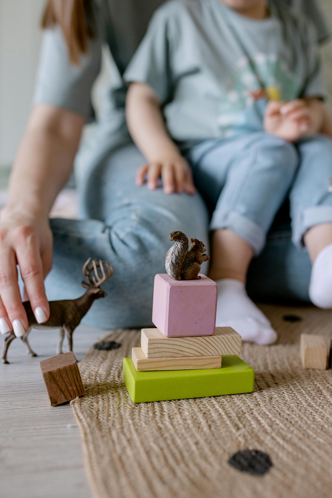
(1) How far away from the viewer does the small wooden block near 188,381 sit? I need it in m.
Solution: 0.44 meters.
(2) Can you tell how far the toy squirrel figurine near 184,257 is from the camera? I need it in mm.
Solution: 447 millimeters.
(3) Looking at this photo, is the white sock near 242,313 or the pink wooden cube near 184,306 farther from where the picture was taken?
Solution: The white sock.
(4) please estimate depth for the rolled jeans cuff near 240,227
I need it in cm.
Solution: 63 centimeters.
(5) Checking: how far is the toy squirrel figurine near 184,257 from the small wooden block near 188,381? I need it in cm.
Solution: 10 centimeters.
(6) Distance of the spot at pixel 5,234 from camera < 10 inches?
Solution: No.
